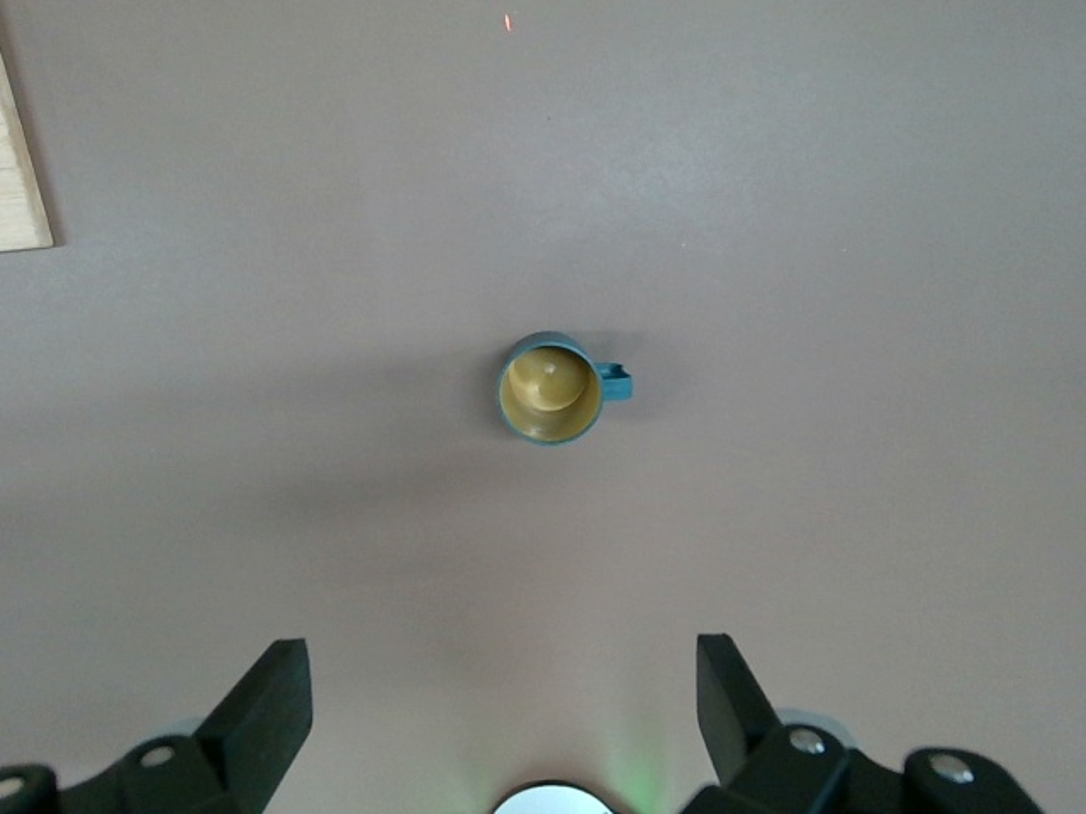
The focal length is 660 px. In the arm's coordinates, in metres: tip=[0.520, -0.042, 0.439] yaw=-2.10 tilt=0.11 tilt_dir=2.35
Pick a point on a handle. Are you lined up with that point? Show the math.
Handle: pixel (616, 380)
Spot straight below the gripper: (543, 370)
Error right in the image ≈ 0.059 m
Error up in the image ≈ 0.002 m
Image right, in the arm's axes = (cos(yaw), sin(yaw)) = (cos(-2.10), sin(-2.10)) = (-0.505, -0.863)
Image up, in the arm's axes = (-sin(yaw), cos(yaw)) = (0.863, -0.505)
Move = error right × image right + error up × image up = 0.059 × (-0.505, -0.863) + 0.002 × (0.863, -0.505) = (-0.028, -0.052) m
New position = tip + move = (0.520, -0.042) + (-0.028, -0.052) = (0.492, -0.094) m
Distance to move = √((-0.028)² + (-0.052)²) = 0.059 m
Lined up (within 0.02 m)? 0.059 ≥ 0.02, so no
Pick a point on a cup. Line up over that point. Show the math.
Cup: pixel (552, 389)
Spot straight below the gripper: (543, 370)
Error right in the image ≈ 0.008 m
Error up in the image ≈ -0.019 m
Image right, in the arm's axes = (cos(yaw), sin(yaw)) = (cos(-2.10), sin(-2.10)) = (-0.505, -0.863)
Image up, in the arm's axes = (-sin(yaw), cos(yaw)) = (0.863, -0.505)
Move = error right × image right + error up × image up = 0.008 × (-0.505, -0.863) + (-0.019) × (0.863, -0.505) = (-0.020, 0.003) m
New position = tip + move = (0.520, -0.042) + (-0.020, 0.003) = (0.500, -0.039) m
Distance to move = √((-0.020)² + 0.003²) = 0.02022 m
Lined up already (within 0.02 m)? 0.02022 ≥ 0.02, so no
